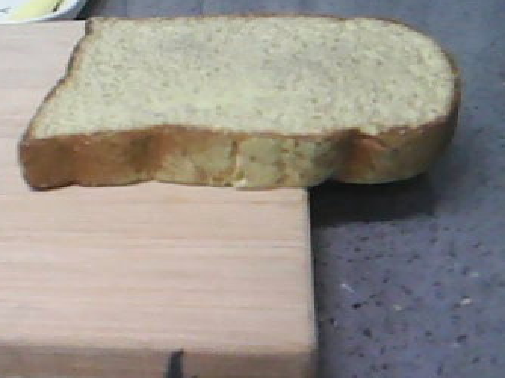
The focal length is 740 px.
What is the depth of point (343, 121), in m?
0.233
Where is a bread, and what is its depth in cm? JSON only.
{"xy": [250, 96], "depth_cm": 25.5}
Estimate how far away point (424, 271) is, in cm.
22.2
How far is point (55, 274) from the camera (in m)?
0.208
